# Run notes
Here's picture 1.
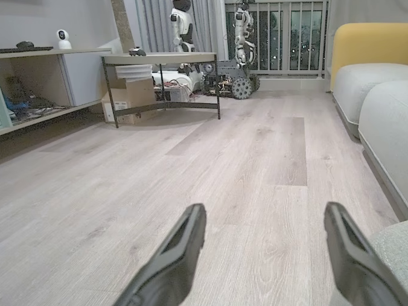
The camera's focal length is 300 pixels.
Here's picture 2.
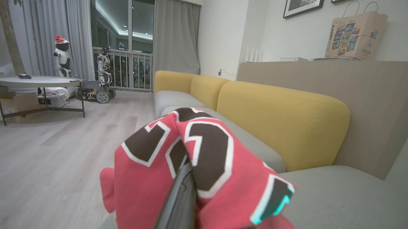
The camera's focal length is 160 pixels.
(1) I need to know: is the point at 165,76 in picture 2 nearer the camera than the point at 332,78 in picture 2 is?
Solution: No
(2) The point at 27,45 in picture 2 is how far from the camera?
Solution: About 7.9 ft
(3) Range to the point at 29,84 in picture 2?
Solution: About 4.9 ft
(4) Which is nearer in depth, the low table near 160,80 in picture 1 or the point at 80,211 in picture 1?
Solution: The point at 80,211 in picture 1
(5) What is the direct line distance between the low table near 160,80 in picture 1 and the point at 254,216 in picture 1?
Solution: About 6.3 ft
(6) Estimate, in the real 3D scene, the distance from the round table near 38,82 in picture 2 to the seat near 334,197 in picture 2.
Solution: About 7.9 ft
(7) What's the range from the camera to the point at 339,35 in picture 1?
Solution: About 7.9 ft
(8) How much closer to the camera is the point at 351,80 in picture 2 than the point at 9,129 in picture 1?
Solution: 2.7 ft
